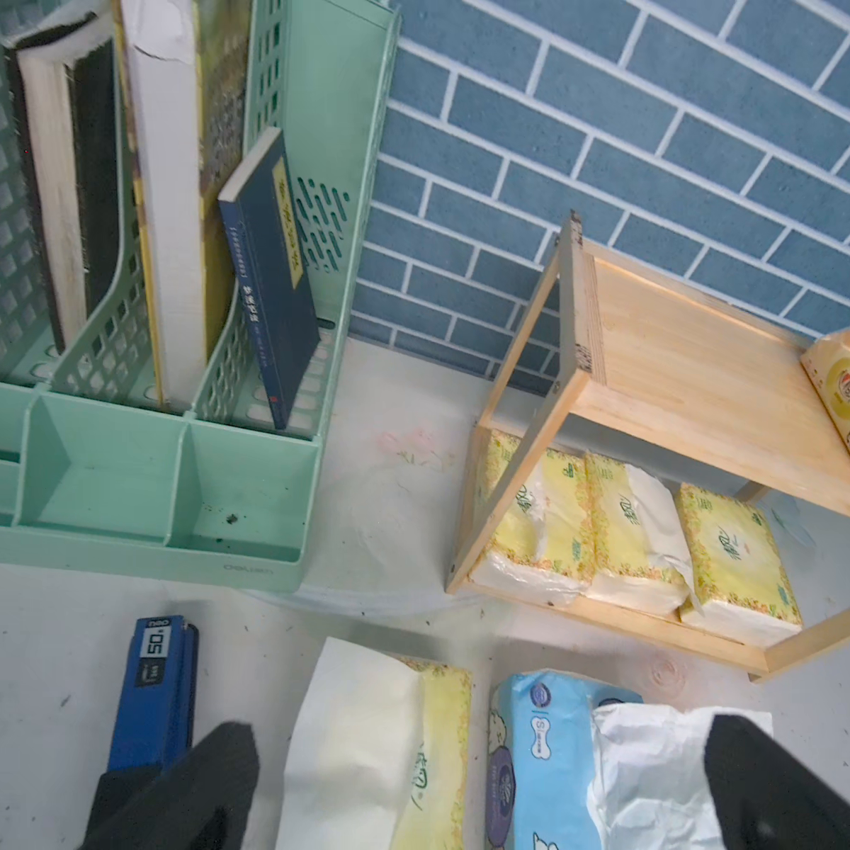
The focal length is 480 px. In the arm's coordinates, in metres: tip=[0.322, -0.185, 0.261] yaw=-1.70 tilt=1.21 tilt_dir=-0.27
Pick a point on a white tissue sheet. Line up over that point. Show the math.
White tissue sheet: pixel (356, 733)
Where the gripper would land: (336, 829)
Error right in the picture ≈ 0.005 m
Error up in the picture ≈ 0.043 m
Picture right, in the arm's axes = (cos(yaw), sin(yaw)) = (cos(-1.70), sin(-1.70)) = (-0.129, -0.992)
Picture up, in the arm's axes = (-sin(yaw), cos(yaw)) = (0.992, -0.129)
Move = error right × picture right + error up × picture up = 0.005 × (-0.129, -0.992) + 0.043 × (0.992, -0.129) = (0.042, -0.011) m
New position = tip + move = (0.322, -0.185) + (0.042, -0.011) = (0.364, -0.196) m
Length of the move = √(0.042² + (-0.011)²) = 0.043 m
Lined up before moving (within 0.02 m)? 0.043 ≥ 0.02, so no
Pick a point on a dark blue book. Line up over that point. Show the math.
Dark blue book: pixel (252, 199)
Where the gripper would land: (336, 829)
Error right in the picture ≈ -0.131 m
Error up in the picture ≈ 0.306 m
Picture right, in the arm's axes = (cos(yaw), sin(yaw)) = (cos(-1.70), sin(-1.70)) = (-0.129, -0.992)
Picture up, in the arm's axes = (-sin(yaw), cos(yaw)) = (0.992, -0.129)
Move = error right × picture right + error up × picture up = -0.131 × (-0.129, -0.992) + 0.306 × (0.992, -0.129) = (0.320, 0.090) m
New position = tip + move = (0.322, -0.185) + (0.320, 0.090) = (0.642, -0.095) m
Length of the move = √(0.320² + 0.090²) = 0.332 m
Lined up before moving (within 0.02 m)? 0.332 ≥ 0.02, so no
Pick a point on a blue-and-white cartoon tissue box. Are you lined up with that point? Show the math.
Blue-and-white cartoon tissue box: pixel (540, 766)
Where the gripper would land: (336, 829)
Error right in the picture ≈ 0.117 m
Error up in the picture ≈ 0.033 m
Picture right, in the arm's axes = (cos(yaw), sin(yaw)) = (cos(-1.70), sin(-1.70)) = (-0.129, -0.992)
Picture up, in the arm's axes = (-sin(yaw), cos(yaw)) = (0.992, -0.129)
Move = error right × picture right + error up × picture up = 0.117 × (-0.129, -0.992) + 0.033 × (0.992, -0.129) = (0.018, -0.120) m
New position = tip + move = (0.322, -0.185) + (0.018, -0.120) = (0.340, -0.305) m
Length of the move = √(0.018² + (-0.120)²) = 0.121 m
Lined up (within 0.02 m)? 0.121 ≥ 0.02, so no
